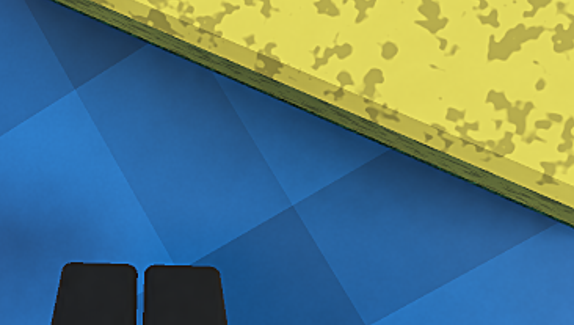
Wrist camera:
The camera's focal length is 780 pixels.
the spot at pixel (480, 266) depth value ... 12.9 cm
the spot at pixel (400, 300) depth value ... 12.9 cm
sensor-to-spot at pixel (126, 76) distance ... 13.0 cm
the spot at pixel (292, 121) z-depth ... 12.9 cm
depth reading for the spot at pixel (98, 225) ... 13.0 cm
viewer distance to the spot at pixel (182, 175) ... 13.0 cm
